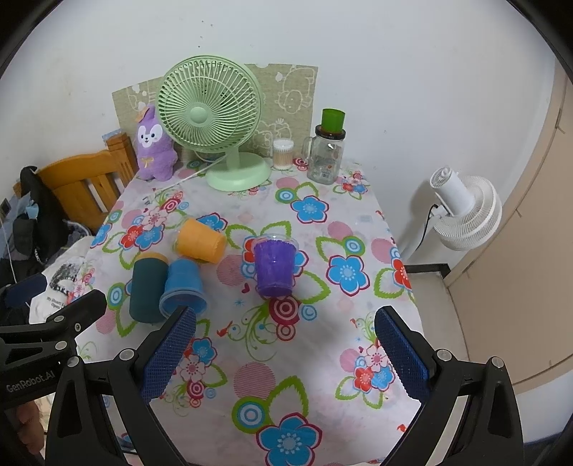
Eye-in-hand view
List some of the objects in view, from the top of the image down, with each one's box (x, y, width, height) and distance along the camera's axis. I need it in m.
1. green desk fan: [156, 56, 114, 135]; 0.310 m
2. purple plush toy: [137, 105, 41, 76]; 0.492 m
3. glass jar: [303, 125, 43, 60]; 0.480 m
4. cotton swab container: [272, 138, 22, 32]; 0.533 m
5. cotton swab container: [175, 218, 52, 45]; 0.345 m
6. purple cup: [253, 234, 45, 63]; 0.324 m
7. blue cup: [159, 258, 49, 60]; 0.278 m

